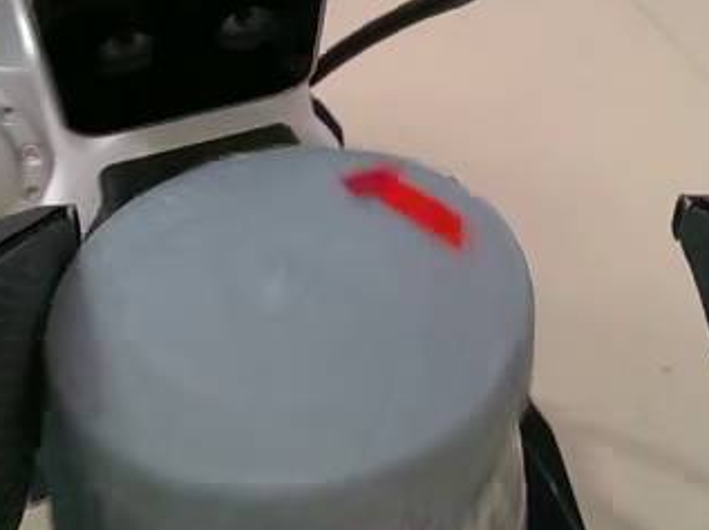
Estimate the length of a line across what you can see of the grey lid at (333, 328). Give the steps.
Actual size ≈ 4.8 cm
Opposite edges: (50, 321), (531, 333)
Size in the image = √((531 − 50)² + (333 − 321)²) = 481 px
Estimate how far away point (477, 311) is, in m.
0.081
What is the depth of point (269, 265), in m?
0.086
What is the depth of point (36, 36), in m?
0.116
